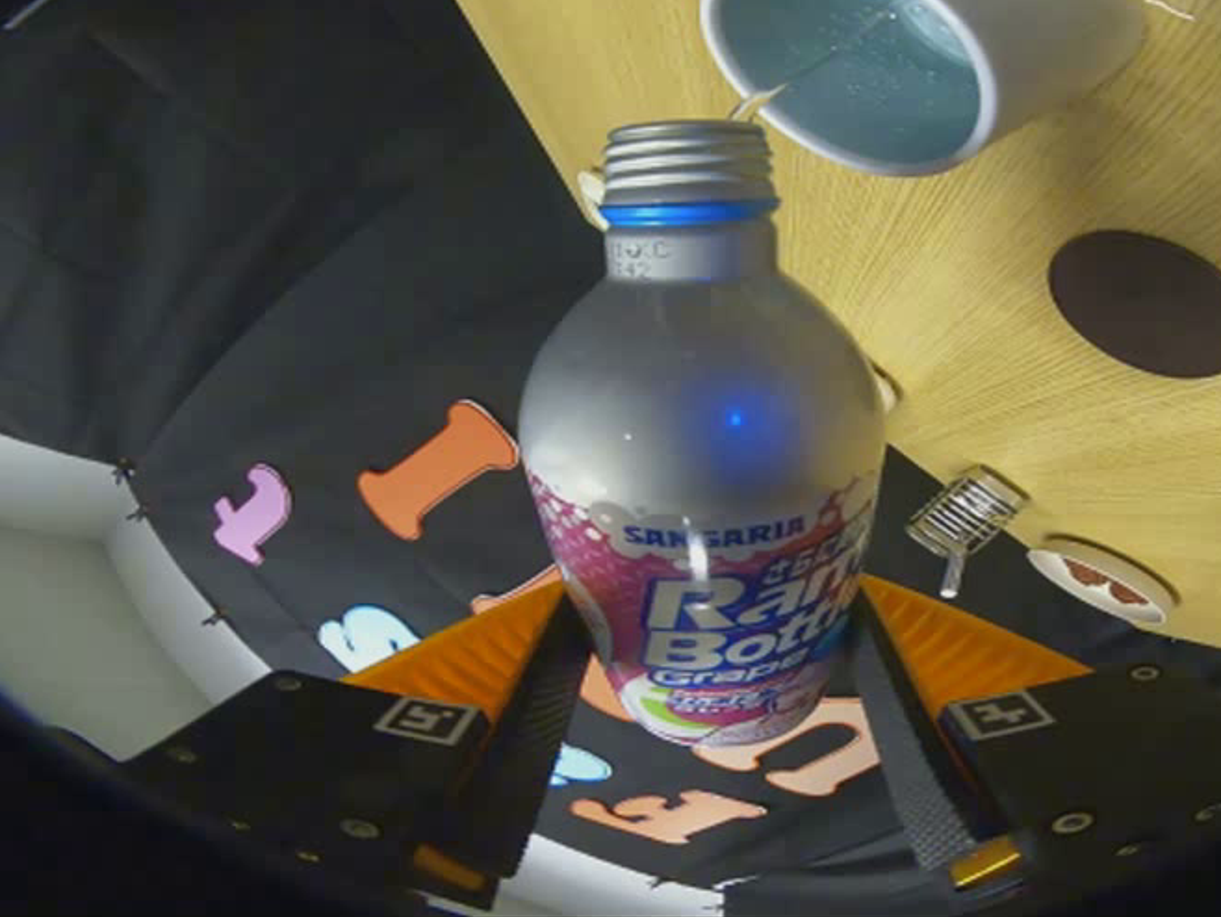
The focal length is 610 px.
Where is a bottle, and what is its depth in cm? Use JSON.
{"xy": [702, 437], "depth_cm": 8.5}
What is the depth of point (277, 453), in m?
0.676
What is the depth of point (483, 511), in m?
0.667
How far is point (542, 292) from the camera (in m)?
0.686
